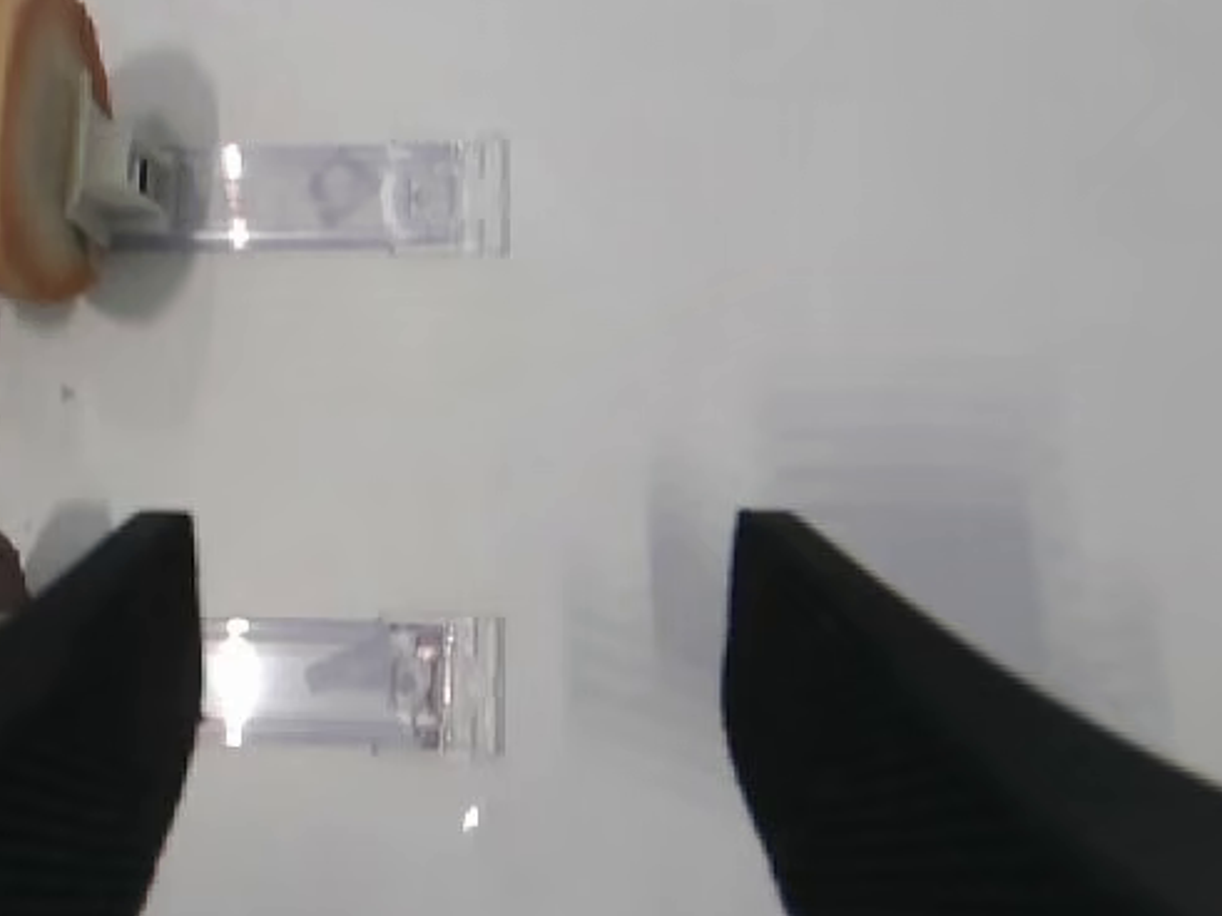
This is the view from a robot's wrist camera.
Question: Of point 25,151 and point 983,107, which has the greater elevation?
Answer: point 25,151

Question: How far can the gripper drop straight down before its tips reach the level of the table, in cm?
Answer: approx. 24.6cm

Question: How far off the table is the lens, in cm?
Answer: approx. 37.1cm

